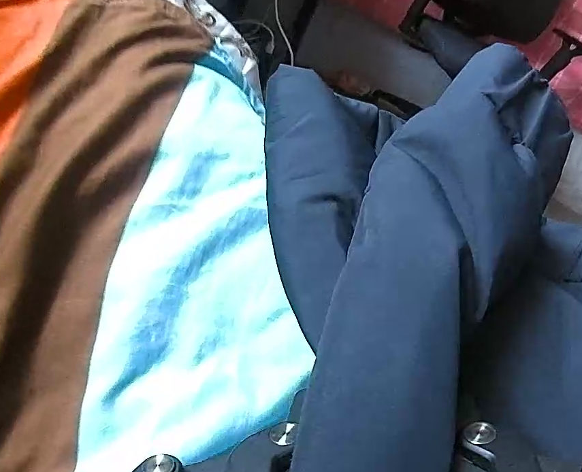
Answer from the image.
Prompt: From where this photo was taken, how far away is the spot at pixel (46, 64), in cm?
Response: 29.4 cm.

Prompt: distance from camera to the spot at pixel (296, 449), in cm?
Response: 7.1 cm.

Prompt: What depth does the camera see the spot at pixel (90, 110) at, in cm?
Response: 27.6 cm.

Prompt: What distance is the spot at pixel (154, 325) from the camera at, in cm?
Response: 24.0 cm.

Prompt: What's the camera depth reading for the spot at pixel (297, 169), in cm?
Response: 16.7 cm.

Prompt: What's the range from the camera to the spot at pixel (335, 384), in cm?
Response: 7.7 cm.

Prompt: Need depth of the spot at pixel (226, 143) from the camera. Report lengths in cm.
Response: 30.4 cm.

Prompt: Estimate how far the spot at pixel (46, 64) lies from the spot at pixel (226, 143) in the physical scene. Report lengths in cm.
Response: 18.6 cm.

